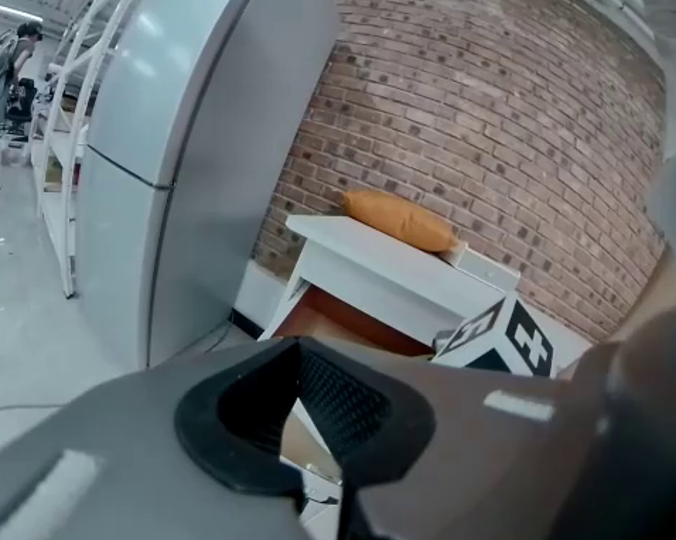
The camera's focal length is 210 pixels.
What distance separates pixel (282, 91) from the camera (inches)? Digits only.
19.4
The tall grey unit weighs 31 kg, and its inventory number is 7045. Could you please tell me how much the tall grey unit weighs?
The tall grey unit weighs 31 kg.
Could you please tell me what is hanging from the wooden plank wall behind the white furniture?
The wall is brick, not wooden planks.
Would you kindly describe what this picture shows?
A wide-angle view past a dark gripper shows a tall grey fridge-like unit, white furniture with an orange cushion-like object on top, a black-and-white marker cube and a patterned wall, with a person in the far background.
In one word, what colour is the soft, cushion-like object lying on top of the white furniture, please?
Orange
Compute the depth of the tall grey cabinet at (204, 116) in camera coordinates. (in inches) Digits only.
12.3
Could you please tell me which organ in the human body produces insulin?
The pancreas
